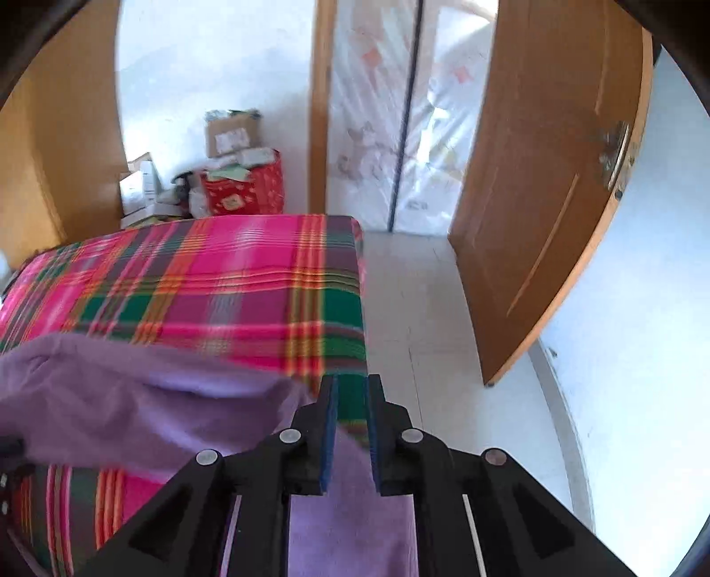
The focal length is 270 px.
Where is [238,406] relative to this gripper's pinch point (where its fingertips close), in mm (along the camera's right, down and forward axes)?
(-69, 20, 15)

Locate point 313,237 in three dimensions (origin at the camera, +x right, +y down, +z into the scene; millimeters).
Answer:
(-42, -79, 285)

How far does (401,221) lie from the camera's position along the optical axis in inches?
61.26

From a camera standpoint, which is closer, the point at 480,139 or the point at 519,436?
the point at 519,436

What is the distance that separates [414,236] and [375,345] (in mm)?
852

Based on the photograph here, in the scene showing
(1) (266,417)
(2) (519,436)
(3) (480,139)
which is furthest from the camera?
(3) (480,139)

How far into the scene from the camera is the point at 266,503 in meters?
0.051

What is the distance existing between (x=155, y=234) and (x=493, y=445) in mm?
1068

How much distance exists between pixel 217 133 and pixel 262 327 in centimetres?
100.3

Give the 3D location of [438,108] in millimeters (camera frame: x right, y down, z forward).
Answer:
(441, -1038, 1056)

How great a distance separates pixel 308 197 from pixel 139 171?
844 mm

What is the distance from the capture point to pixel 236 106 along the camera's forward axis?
0.796 metres

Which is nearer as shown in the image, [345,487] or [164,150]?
[345,487]

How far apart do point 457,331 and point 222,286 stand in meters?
1.054

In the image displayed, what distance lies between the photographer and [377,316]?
3.746 ft

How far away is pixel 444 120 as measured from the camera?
110.3cm

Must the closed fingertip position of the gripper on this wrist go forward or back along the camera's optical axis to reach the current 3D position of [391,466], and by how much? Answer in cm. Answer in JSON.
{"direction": "back", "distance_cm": 5.9}

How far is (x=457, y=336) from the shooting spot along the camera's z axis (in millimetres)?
1089

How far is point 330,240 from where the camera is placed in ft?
0.931

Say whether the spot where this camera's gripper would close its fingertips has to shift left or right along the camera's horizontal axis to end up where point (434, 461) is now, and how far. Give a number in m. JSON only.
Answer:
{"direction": "right", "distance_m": 0.022}

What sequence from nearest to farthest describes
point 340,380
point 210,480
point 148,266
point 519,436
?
1. point 210,480
2. point 340,380
3. point 148,266
4. point 519,436

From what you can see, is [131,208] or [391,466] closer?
[391,466]

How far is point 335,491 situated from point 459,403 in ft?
2.929

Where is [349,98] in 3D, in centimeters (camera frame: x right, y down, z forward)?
(-1.5, -102.1, 101.5)

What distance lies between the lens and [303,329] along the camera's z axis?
20.2 cm

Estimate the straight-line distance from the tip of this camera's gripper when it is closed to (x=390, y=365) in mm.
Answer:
882

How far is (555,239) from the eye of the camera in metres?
0.586
